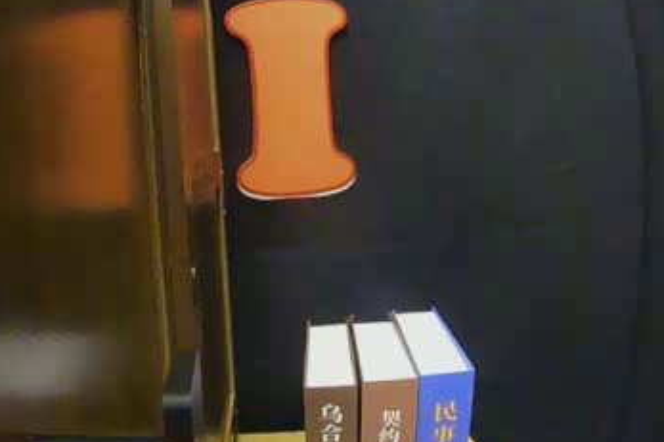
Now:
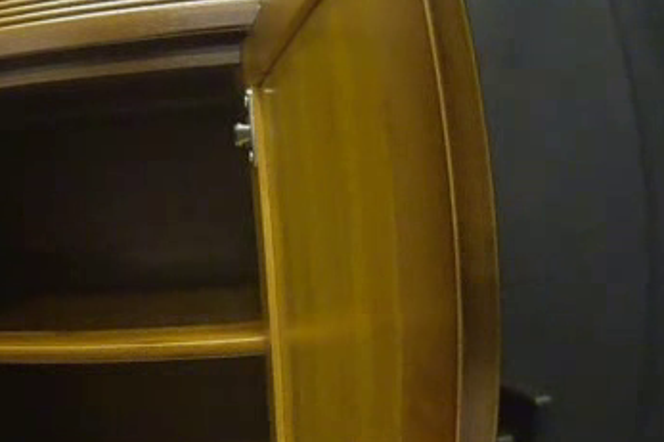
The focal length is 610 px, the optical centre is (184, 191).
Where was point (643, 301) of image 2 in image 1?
[638, 257]
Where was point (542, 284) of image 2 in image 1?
[526, 231]
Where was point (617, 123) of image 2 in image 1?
[613, 62]
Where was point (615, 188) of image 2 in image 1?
[610, 132]
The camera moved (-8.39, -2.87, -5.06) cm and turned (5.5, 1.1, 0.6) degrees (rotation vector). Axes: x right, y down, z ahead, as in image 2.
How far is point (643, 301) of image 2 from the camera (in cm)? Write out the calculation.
In image 1: (638, 257)
Lens distortion: too large to triangulate
Estimated depth ≈ 82.8 cm
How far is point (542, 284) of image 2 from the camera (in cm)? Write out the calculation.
In image 1: (526, 231)
Lens distortion: too large to triangulate
Estimated depth ≈ 85.4 cm
